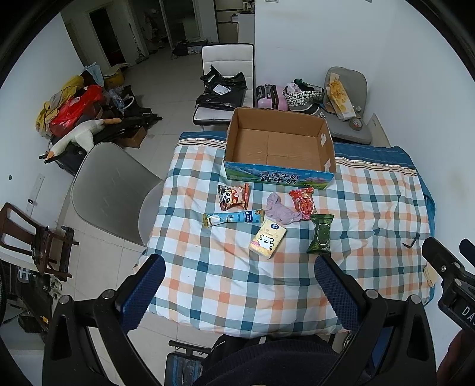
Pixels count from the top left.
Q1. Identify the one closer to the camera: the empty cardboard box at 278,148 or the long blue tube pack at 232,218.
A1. the long blue tube pack

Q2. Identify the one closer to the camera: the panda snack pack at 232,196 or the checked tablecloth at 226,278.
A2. the checked tablecloth

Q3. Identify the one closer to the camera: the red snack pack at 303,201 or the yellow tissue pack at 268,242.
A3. the yellow tissue pack

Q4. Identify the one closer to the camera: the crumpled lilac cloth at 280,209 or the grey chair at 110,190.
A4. the crumpled lilac cloth

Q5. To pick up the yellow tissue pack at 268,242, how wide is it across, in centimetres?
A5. 6.6 centimetres

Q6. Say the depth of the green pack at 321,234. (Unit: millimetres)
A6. 486 millimetres

